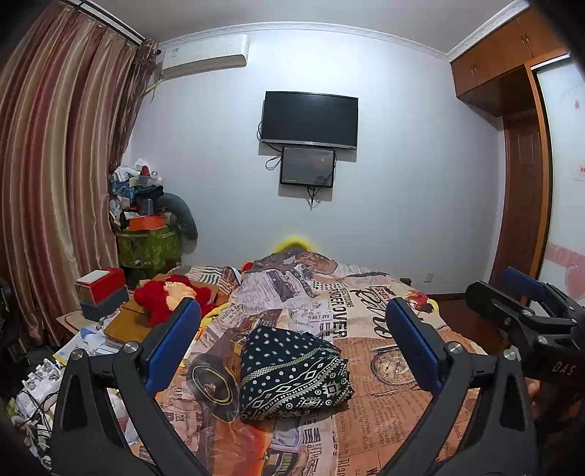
Which is further into the scene, the newspaper-print bedspread at [384, 414] or the smaller screen at [307, 167]?

smaller screen

Which is further into the scene, the dark television at [309, 119] or the red plush toy at [168, 297]?

dark television

Which is further into the scene, the dark patterned garment at [292, 374] or the red box at [104, 284]?

red box

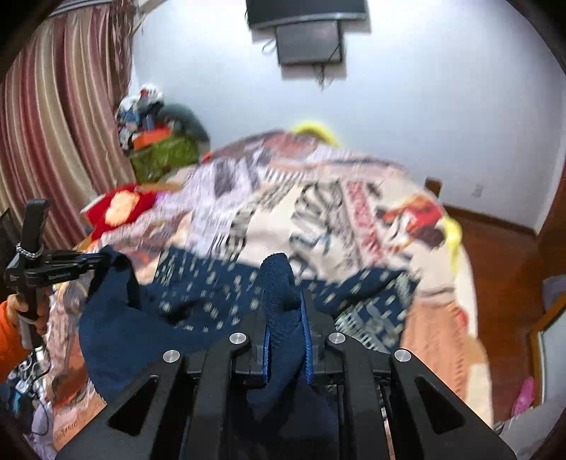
Which is further into the scene, the sweater at [198, 297] or the surface at [342, 131]?

surface at [342, 131]

Which is further into the scene, the surface at [181, 173] or the surface at [372, 233]?

surface at [181, 173]

Which is further into the scene, the surface at [189, 217] or the surface at [451, 188]?

surface at [451, 188]

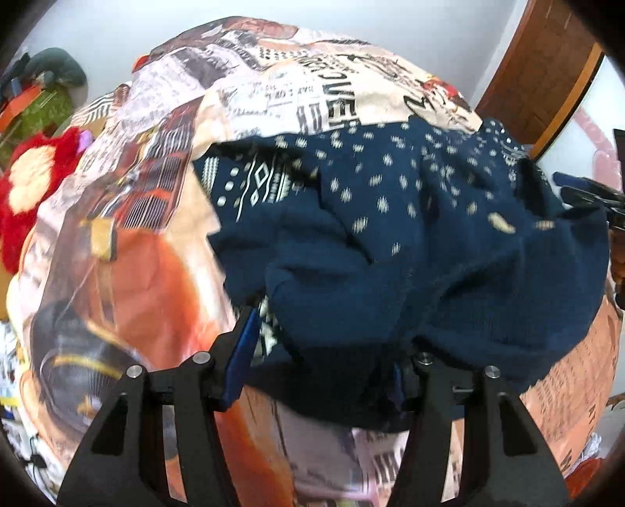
Which is further into the scene, the surface at [238, 117] or the navy knitted sweater at [410, 234]?

surface at [238, 117]

Which is further into the scene, the surface at [299, 145] or the surface at [167, 258]?

surface at [299, 145]

Which is further into the scene, the surface at [171, 176] or the surface at [275, 235]?

surface at [171, 176]

